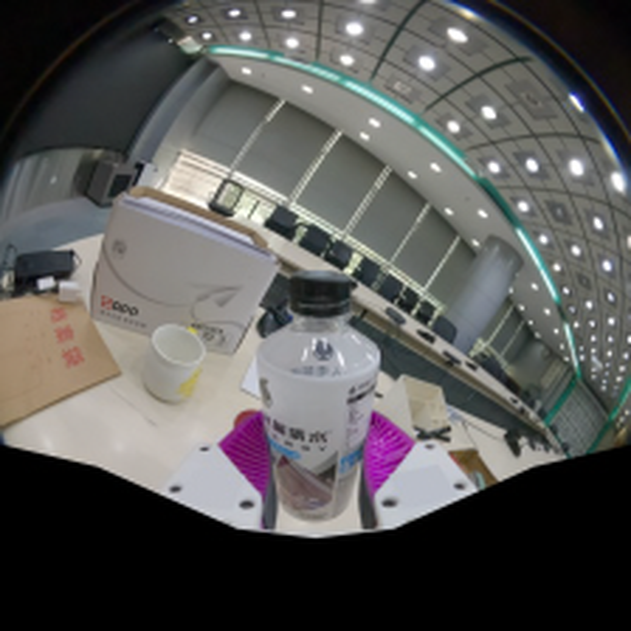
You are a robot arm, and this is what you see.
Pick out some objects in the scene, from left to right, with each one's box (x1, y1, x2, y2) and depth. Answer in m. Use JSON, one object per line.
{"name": "white cardboard box", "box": [90, 189, 279, 355], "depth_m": 0.314}
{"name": "white cup", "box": [144, 324, 206, 403], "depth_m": 0.270}
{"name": "black office chair", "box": [265, 206, 299, 239], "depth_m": 4.327}
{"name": "black office chair", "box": [299, 225, 330, 256], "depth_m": 4.581}
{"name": "black office chair", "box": [324, 242, 352, 270], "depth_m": 4.925}
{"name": "black office chair", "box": [352, 259, 380, 287], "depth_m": 5.102}
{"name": "black office chair", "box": [377, 276, 403, 304], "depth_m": 5.319}
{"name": "beige open box", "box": [377, 375, 448, 439], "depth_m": 0.597}
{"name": "black office chair", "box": [397, 287, 420, 313], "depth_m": 5.796}
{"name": "black office chair", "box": [414, 301, 437, 324], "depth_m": 6.006}
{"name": "black office chair", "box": [431, 316, 456, 344], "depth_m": 3.462}
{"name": "black office chair", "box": [479, 355, 504, 383], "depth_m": 3.428}

